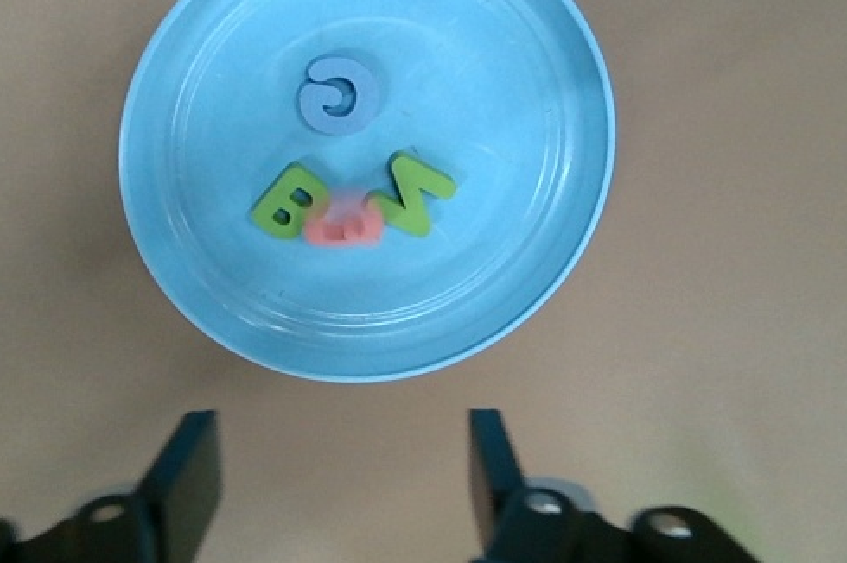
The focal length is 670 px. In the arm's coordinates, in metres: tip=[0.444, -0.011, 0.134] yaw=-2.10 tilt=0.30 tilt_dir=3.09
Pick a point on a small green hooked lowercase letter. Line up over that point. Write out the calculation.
Small green hooked lowercase letter: at (280, 211)
Spot straight below the gripper: (313, 226)
Offset right in the image ≈ -0.012 m
Offset up in the image ≈ 0.005 m
Image right, in the arm's axes = (cos(yaw), sin(yaw)) = (cos(-2.10), sin(-2.10)) = (-0.505, -0.863)
Image up, in the arm's axes = (-sin(yaw), cos(yaw)) = (0.863, -0.505)
Move = offset right · image right + offset up · image up = -0.012 · (-0.505, -0.863) + 0.005 · (0.863, -0.505) = (0.010, 0.008) m
New position = tip + move = (0.444, -0.011) + (0.010, 0.008) = (0.454, -0.003) m
Length of the move = √(0.010² + 0.008²) = 0.013 m
Lined up already (within 0.02 m)? 0.013 < 0.02, so yes
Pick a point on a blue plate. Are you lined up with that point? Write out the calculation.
Blue plate: at (476, 54)
Spot straight below the gripper: (313, 226)
Offset right in the image ≈ 0.070 m
Offset up in the image ≈ 0.068 m
Image right, in the arm's axes = (cos(yaw), sin(yaw)) = (cos(-2.10), sin(-2.10)) = (-0.505, -0.863)
Image up, in the arm's axes = (-sin(yaw), cos(yaw)) = (0.863, -0.505)
Move = offset right · image right + offset up · image up = 0.070 · (-0.505, -0.863) + 0.068 · (0.863, -0.505) = (0.023, -0.095) m
New position = tip + move = (0.444, -0.011) + (0.023, -0.095) = (0.467, -0.106) m
Length of the move = √(0.023² + (-0.095)²) = 0.098 m
Lined up (within 0.02 m)? 0.098 ≥ 0.02, so no
